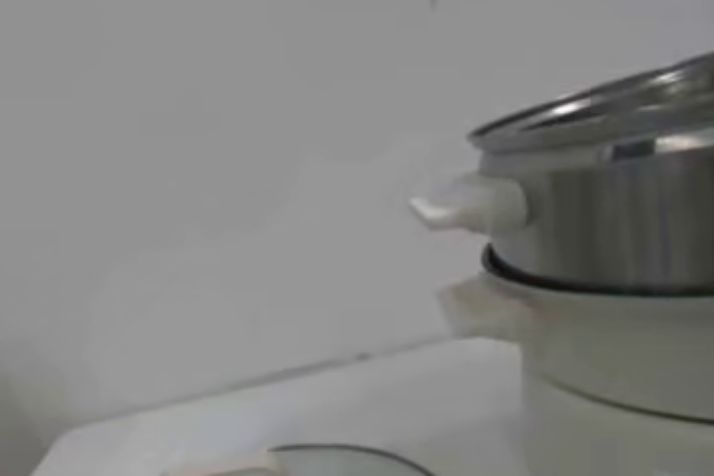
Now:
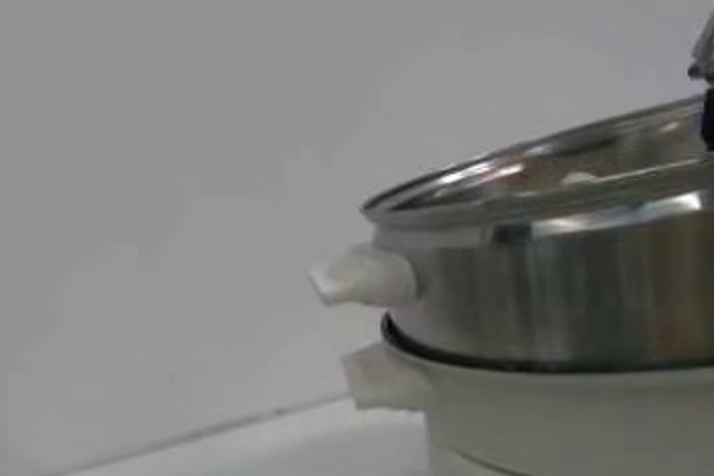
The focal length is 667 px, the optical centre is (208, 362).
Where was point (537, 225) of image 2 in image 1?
[662, 141]
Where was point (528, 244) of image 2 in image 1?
[652, 161]
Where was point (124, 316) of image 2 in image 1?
[209, 256]
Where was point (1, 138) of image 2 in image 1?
[95, 75]
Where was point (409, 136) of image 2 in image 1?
[513, 72]
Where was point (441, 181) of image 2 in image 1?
[551, 112]
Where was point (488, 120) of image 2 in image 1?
[601, 54]
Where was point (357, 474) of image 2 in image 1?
[441, 417]
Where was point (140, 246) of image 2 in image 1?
[228, 185]
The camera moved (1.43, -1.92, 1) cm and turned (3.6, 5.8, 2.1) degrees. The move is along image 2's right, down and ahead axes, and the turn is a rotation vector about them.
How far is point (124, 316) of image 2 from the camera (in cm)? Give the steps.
Match in image 1: (209, 256)
Lens distortion: small
Without the rotation = (209, 256) rotated by (-3.6, -5.8, -2.1) degrees = (138, 299)
Parallax in y = 299 - 316 = -17 px
Pixels from centre = 299 - 362 = -63 px
Depth = (focal length * move down - pixels from centre * move ahead) / parallax = (667 * (-1.92) - (-63) * 1) / (-17) = (-1280.64 - (-63)) / (-17) = -1217.64 / (-17) = 71.6 cm
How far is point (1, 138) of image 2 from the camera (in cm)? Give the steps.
Match in image 1: (95, 75)
Lens distortion: small
Without the rotation = (95, 75) rotated by (-3.6, -5.8, -2.1) degrees = (18, 123)
Parallax in x = 18 - 1 = 17 px
Pixels from centre = 18 - 208 = -190 px
Depth = (focal length * move right - pixels from centre * move ahead) / parallax = (667 * 1.43 - (-190) * 1) / 17 = (953.81 - (-190)) / 17 = 1143.81 / 17 = 67.3 cm
